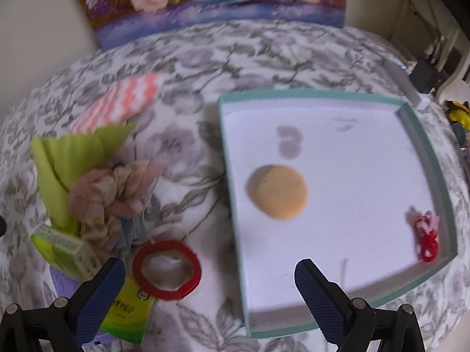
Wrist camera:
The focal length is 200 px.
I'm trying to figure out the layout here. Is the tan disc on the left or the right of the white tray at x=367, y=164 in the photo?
Left.
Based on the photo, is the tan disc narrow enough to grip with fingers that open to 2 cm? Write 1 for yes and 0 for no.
0
